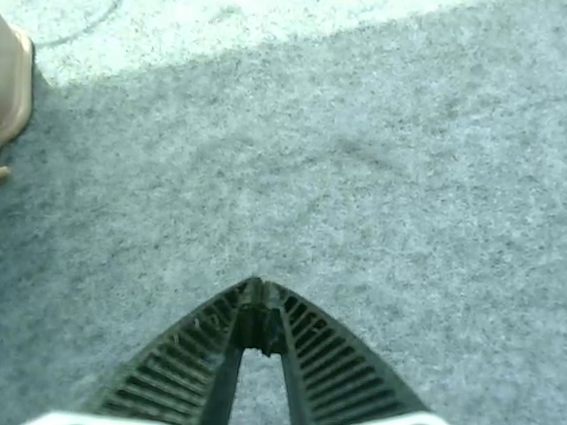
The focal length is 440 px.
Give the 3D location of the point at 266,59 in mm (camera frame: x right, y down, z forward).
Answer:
(-8, -73, 210)

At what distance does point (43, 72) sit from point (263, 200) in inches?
5.08

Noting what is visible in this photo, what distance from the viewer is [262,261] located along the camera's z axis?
169mm

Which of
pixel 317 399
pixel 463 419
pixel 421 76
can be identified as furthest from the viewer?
pixel 421 76

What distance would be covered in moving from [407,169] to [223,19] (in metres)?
0.120

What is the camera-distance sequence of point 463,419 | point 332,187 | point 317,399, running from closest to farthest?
point 317,399 < point 463,419 < point 332,187

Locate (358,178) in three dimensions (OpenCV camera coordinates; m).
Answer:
(0.031, -0.014, 0.181)

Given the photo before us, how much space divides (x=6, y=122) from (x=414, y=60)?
0.185 m

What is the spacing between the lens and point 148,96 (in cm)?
20.4

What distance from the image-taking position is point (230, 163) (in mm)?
187

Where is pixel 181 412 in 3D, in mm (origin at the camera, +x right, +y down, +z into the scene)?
(-18, 36, 80)

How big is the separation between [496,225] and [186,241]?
12.1cm

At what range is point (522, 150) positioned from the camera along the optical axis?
0.601 feet

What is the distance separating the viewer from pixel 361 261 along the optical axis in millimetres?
167

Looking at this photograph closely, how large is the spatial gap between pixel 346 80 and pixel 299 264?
91mm

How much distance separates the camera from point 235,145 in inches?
7.49

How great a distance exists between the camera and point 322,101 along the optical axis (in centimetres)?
19.8

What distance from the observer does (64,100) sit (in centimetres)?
20.6

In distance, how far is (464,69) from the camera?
0.202 metres

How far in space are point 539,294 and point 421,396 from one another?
0.058 m

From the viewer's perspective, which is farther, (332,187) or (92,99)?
(92,99)

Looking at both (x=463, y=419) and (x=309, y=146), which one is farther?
(x=309, y=146)

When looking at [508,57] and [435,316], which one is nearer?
[435,316]
